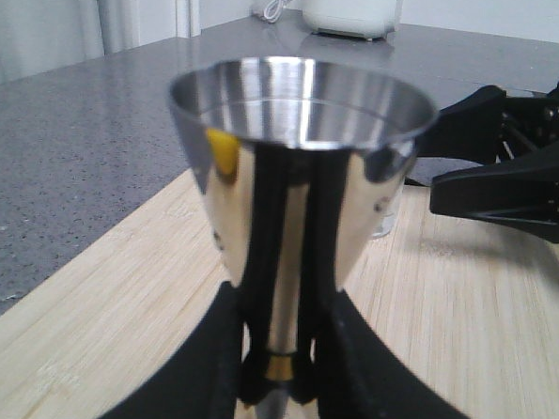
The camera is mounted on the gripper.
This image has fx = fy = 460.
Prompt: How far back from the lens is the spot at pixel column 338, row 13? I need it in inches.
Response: 36.8 in

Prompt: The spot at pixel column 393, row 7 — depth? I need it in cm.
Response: 92.2 cm

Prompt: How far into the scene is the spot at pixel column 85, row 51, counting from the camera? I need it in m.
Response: 0.663 m

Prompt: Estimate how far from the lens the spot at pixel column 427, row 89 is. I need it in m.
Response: 0.671 m

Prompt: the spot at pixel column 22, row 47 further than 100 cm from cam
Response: no

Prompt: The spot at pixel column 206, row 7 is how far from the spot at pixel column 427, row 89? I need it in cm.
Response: 50.0 cm

